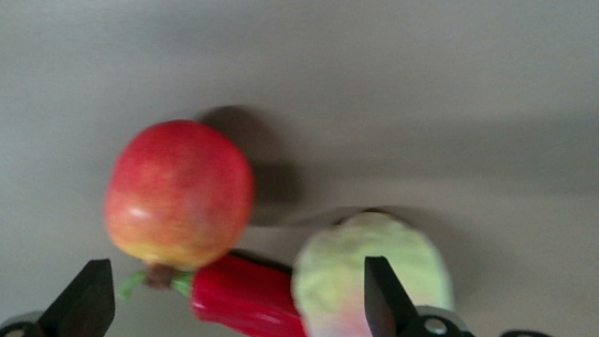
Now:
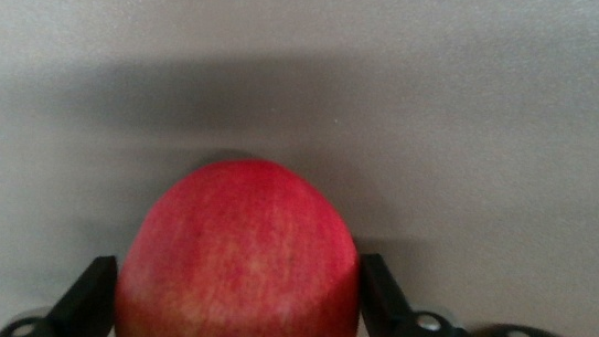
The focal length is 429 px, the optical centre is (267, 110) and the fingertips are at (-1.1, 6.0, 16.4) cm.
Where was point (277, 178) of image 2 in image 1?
[183, 129]
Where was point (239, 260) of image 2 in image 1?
[160, 173]
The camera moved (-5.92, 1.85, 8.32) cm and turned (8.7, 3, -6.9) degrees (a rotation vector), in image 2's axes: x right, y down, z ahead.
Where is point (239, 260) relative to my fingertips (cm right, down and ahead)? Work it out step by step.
Same point in image 1: (160, 173)
Lens distortion: small
Corrected for the turn = (160, 173) rotated by (-8.7, -3, 6.9) degrees = (121, 227)
Parallax in x = 121 - 239 = -118 px
Pixels from centre = 121 - 267 = -146 px
Depth = (focal length * move right - pixels from centre * move ahead) / parallax = (429 * (-5.92) - (-146) * 8.32) / (-118) = (-2539.68 - (-1214.72)) / (-118) = -1324.96 / (-118) = 11.2 cm
Right of the camera = (x - centre x) * depth / focal length = (239 - 267) * 11.2 / 429 = -0.7 cm
Down from the camera = (y - centre y) * depth / focal length = (260 - 110) * 11.2 / 429 = 3.9 cm
Offset = (right, down, depth) - fingertips = (-0.7, 3.9, 11.2) - (-1.1, 6.0, 16.4) = (0.4, -2.1, -5.2) cm
Between the fingers? no
